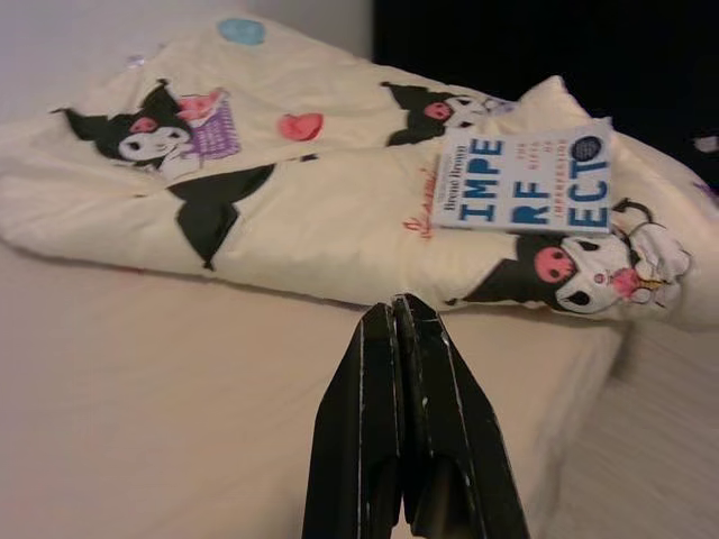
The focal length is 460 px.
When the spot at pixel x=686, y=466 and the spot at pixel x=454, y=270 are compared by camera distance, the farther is the spot at pixel x=686, y=466.
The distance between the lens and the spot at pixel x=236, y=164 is 25.2 inches.
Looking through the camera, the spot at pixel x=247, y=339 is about 18.9 inches away.
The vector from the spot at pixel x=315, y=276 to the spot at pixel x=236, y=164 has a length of 9.9 inches.
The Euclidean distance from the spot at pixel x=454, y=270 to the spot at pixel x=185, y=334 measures 11.3 inches.
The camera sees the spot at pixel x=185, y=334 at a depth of 19.0 inches.
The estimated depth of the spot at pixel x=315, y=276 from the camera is 19.2 inches.
